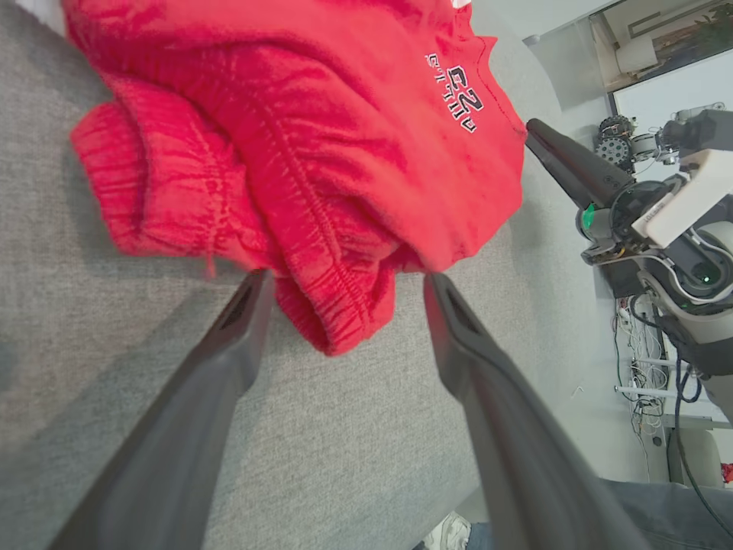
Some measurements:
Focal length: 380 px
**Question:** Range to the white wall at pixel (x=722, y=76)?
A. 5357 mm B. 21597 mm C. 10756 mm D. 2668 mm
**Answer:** D. 2668 mm

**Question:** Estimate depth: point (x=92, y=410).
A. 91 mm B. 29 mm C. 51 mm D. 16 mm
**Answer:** A. 91 mm

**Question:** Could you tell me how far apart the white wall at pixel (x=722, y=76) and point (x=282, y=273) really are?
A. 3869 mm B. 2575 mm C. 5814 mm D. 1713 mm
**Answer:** A. 3869 mm

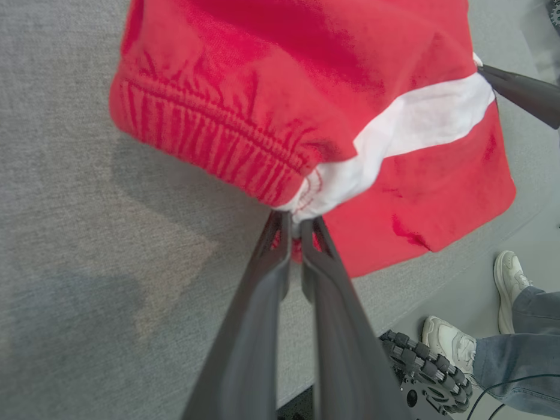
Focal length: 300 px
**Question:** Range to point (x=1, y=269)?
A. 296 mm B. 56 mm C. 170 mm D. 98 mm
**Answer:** D. 98 mm

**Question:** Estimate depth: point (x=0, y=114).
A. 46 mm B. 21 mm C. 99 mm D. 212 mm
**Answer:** C. 99 mm

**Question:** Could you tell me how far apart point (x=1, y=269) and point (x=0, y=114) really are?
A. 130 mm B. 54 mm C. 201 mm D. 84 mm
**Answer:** B. 54 mm

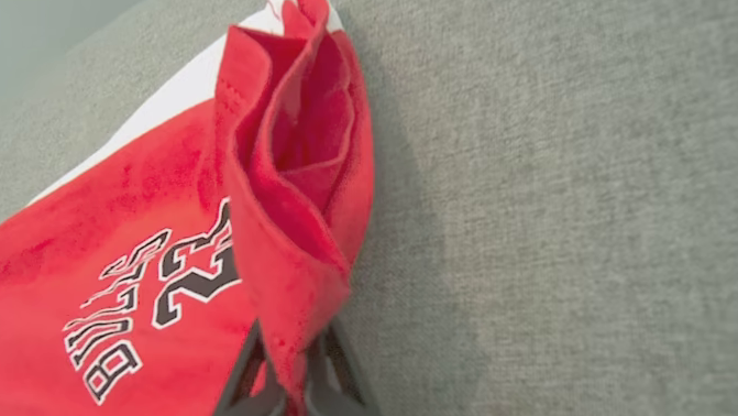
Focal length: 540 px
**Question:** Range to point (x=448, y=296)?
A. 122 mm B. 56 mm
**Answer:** A. 122 mm

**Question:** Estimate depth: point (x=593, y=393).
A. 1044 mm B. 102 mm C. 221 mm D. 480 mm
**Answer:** B. 102 mm

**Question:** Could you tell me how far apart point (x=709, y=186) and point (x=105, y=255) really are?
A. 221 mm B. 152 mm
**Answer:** B. 152 mm

